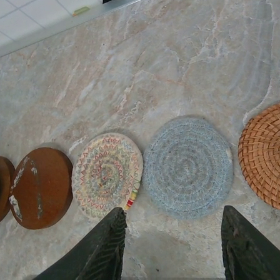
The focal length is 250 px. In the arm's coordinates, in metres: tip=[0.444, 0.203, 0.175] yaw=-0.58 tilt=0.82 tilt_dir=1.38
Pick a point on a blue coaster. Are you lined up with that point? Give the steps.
Blue coaster: at (187, 168)
Where the gripper would land if lowered vertically: (234, 209)
Offset right in the image ≈ -0.045 m
Offset up in the image ≈ 0.042 m
Image right, in the arm's axes = (cos(yaw), sin(yaw)) = (cos(-0.58), sin(-0.58)) = (0.836, -0.548)
Image up, in the arm's axes = (-sin(yaw), cos(yaw)) = (0.548, 0.836)
Move = offset right * image right + offset up * image up = -0.045 * (0.836, -0.548) + 0.042 * (0.548, 0.836) = (-0.015, 0.060) m
Target = tip + move = (0.444, 0.203) + (-0.015, 0.060) = (0.429, 0.263) m
Distance to move = sqrt((-0.015)^2 + 0.060^2) = 0.062 m
Lined up (within 0.02 m)? 0.062 >= 0.02, so no
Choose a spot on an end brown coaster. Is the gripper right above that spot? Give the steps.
End brown coaster: at (2, 178)
Where the gripper would land if lowered vertically: (234, 209)
Offset right in the image ≈ -0.330 m
Offset up in the image ≈ 0.040 m
Image right, in the arm's axes = (cos(yaw), sin(yaw)) = (cos(-0.58), sin(-0.58)) = (0.836, -0.548)
Image up, in the arm's axes = (-sin(yaw), cos(yaw)) = (0.548, 0.836)
Move = offset right * image right + offset up * image up = -0.330 * (0.836, -0.548) + 0.040 * (0.548, 0.836) = (-0.254, 0.214) m
Target = tip + move = (0.444, 0.203) + (-0.254, 0.214) = (0.190, 0.417) m
Distance to move = sqrt((-0.254)^2 + 0.214^2) = 0.332 m
Lined up (within 0.02 m)? 0.332 >= 0.02, so no
